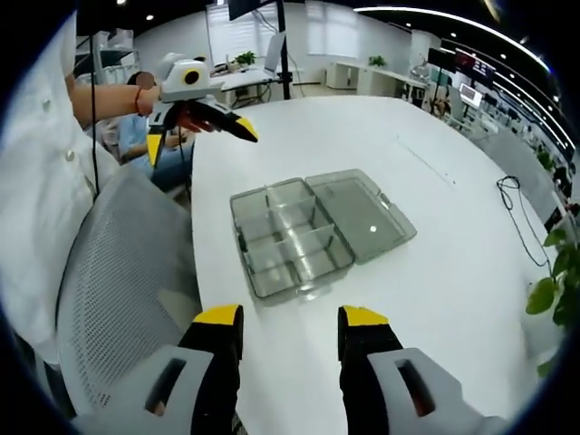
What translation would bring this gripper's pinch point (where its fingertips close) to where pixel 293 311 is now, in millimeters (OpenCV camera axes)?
(-1, 44, 85)

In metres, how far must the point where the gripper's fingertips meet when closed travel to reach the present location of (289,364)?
0.104

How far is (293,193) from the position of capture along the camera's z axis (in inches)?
11.97

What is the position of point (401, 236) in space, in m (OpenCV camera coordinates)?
(0.158, 0.020, 0.242)

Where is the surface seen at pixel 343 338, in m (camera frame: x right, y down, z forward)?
(0.025, 0.056, 0.077)

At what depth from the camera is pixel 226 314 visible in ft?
0.287

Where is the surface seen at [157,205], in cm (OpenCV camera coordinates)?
(-21.3, -2.7, 25.2)

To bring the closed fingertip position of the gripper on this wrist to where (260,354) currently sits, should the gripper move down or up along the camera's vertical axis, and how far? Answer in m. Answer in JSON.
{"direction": "down", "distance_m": 0.088}

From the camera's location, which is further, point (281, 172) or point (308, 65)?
point (308, 65)

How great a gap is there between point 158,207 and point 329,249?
27.2 cm

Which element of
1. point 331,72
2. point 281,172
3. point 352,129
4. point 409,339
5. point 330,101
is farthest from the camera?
point 331,72

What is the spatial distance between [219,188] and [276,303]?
24.7 cm

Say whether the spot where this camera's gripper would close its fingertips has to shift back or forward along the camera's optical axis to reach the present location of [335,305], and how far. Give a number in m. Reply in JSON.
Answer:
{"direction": "forward", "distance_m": 0.086}

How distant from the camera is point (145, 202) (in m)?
0.229

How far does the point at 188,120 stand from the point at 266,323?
31.4cm

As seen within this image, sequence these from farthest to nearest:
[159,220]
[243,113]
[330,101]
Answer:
[330,101] > [243,113] > [159,220]

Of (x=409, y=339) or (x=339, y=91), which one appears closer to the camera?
(x=409, y=339)

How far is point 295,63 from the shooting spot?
3.525 meters

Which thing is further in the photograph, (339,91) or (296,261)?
(339,91)

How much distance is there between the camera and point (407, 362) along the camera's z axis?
1.90 inches

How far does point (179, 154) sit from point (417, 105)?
433.9 centimetres

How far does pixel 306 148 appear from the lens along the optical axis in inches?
17.28

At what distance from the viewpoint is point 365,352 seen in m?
0.061

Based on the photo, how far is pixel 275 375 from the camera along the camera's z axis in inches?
6.29

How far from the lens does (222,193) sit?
1.139 feet

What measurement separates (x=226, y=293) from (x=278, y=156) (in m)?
0.314

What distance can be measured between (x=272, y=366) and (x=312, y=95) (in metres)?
4.181
